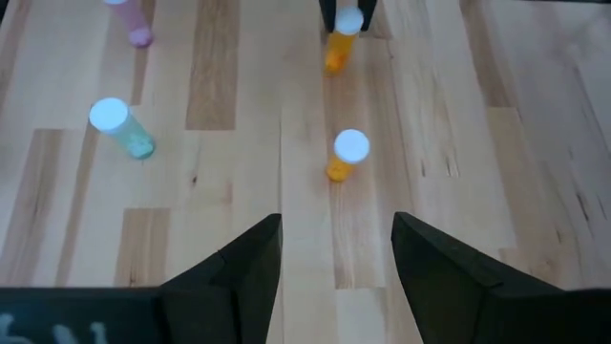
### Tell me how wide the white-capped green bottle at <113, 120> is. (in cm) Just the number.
2.3

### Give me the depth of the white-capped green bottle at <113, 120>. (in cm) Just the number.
22.2

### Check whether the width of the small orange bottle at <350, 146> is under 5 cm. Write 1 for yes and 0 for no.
1

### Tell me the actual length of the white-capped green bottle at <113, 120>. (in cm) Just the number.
6.2

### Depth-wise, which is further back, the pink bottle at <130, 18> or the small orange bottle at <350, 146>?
pink bottle

